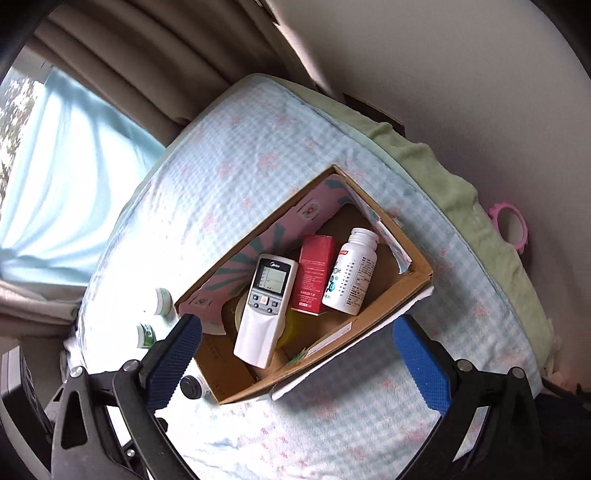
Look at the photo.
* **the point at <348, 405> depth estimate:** 270mm
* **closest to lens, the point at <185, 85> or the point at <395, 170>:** the point at <395, 170>
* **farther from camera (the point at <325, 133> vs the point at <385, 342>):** the point at <325, 133>
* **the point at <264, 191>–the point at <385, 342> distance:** 329mm
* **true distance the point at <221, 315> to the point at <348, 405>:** 267mm
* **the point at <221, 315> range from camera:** 387mm
